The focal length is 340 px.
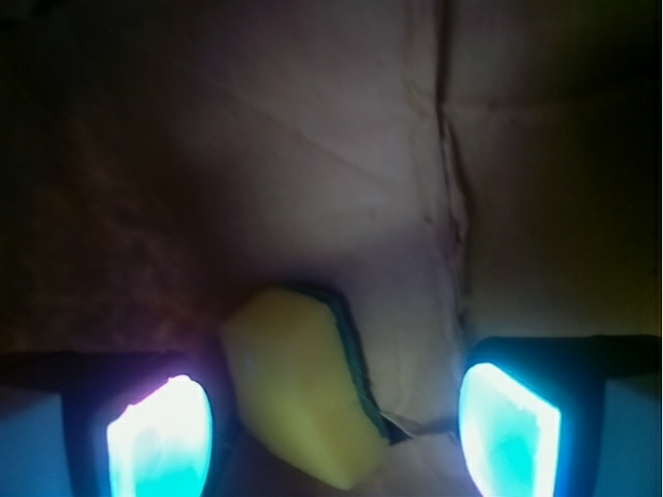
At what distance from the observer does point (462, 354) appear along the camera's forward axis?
0.309 feet

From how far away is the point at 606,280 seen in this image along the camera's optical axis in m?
0.078

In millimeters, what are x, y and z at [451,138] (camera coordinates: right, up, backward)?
(31, 26, -77)

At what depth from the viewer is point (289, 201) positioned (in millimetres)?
95

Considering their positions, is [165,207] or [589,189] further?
[165,207]

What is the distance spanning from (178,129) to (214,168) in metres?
0.015

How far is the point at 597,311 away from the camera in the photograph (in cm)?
8.2

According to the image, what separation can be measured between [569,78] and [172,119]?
0.096m

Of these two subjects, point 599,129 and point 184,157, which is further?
point 184,157

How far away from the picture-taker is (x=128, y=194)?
10.3 centimetres

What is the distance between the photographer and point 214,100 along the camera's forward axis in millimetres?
89

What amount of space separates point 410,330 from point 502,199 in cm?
4.2

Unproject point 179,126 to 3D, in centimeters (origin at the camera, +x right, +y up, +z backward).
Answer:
(-3.8, 3.5, -9.4)

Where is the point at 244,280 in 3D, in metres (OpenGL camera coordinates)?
(-0.021, -0.008, -0.105)

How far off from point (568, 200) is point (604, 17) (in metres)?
0.038

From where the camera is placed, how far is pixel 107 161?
0.100m

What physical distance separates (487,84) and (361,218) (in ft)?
0.138

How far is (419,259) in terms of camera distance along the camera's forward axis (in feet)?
0.296

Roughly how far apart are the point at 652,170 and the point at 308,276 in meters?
0.086

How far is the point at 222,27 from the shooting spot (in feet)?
0.261

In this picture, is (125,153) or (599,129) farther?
(125,153)
